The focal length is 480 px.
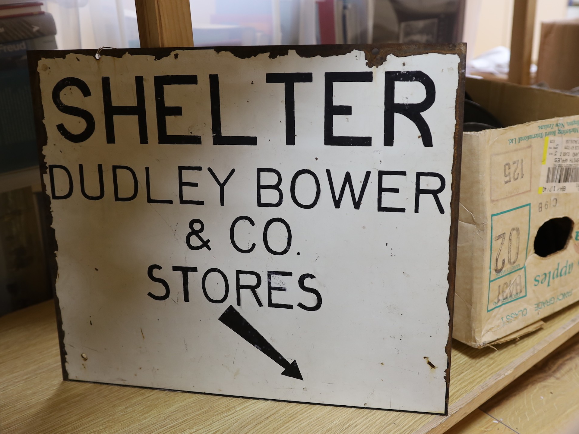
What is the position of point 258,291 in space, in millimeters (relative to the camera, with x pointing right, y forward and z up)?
(-40, 624, -97)

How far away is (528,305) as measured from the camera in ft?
2.51

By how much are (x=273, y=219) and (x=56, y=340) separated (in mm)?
478

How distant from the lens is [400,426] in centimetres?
60

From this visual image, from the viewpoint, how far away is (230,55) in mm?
566

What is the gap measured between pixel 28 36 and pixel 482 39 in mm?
2052

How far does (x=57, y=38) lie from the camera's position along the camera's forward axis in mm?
861

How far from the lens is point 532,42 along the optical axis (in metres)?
1.28

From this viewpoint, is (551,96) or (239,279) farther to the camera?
(551,96)

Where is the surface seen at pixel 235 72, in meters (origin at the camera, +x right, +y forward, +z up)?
(-0.06, 0.57, 0.17)

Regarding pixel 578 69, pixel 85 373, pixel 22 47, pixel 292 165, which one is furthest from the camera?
pixel 578 69

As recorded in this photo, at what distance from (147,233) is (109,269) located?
76mm

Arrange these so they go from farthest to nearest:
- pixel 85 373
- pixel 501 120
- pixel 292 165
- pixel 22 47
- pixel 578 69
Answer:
pixel 578 69, pixel 501 120, pixel 22 47, pixel 85 373, pixel 292 165

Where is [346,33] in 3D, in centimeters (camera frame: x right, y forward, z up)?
(15, 123, 47)

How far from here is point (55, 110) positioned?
0.61m

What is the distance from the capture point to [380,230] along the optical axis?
58 cm

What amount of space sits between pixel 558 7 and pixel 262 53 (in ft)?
9.61

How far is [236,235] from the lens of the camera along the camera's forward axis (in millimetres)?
613

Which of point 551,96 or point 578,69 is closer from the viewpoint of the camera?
point 551,96

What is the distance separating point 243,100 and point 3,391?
1.77ft

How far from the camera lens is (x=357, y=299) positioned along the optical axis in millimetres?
602

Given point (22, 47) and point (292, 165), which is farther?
point (22, 47)

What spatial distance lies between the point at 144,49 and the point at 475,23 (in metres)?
1.33
